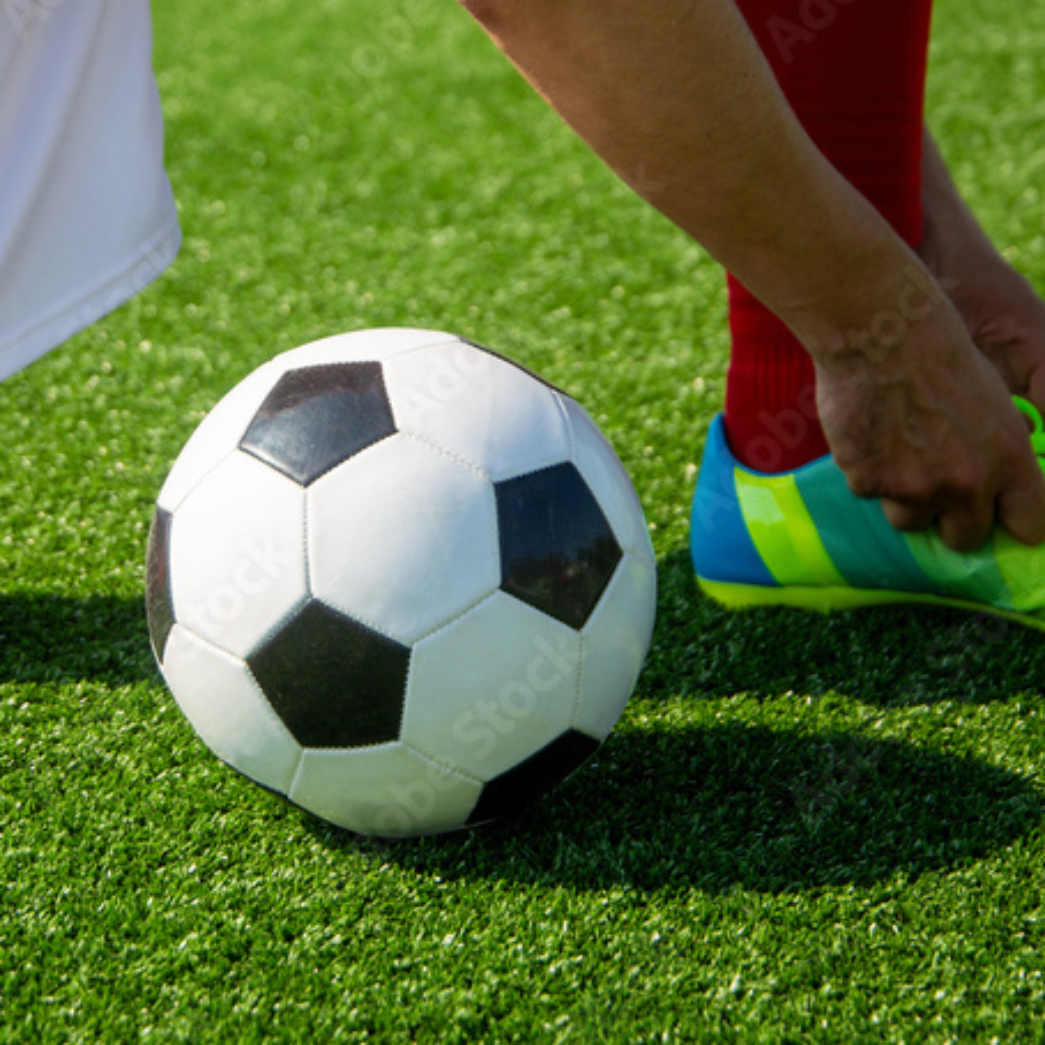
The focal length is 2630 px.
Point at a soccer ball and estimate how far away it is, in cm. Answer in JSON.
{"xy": [401, 583], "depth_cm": 107.4}
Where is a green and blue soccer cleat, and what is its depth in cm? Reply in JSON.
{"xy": [997, 574], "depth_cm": 122.8}
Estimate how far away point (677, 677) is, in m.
1.227
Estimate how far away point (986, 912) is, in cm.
106.7
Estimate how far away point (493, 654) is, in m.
1.073
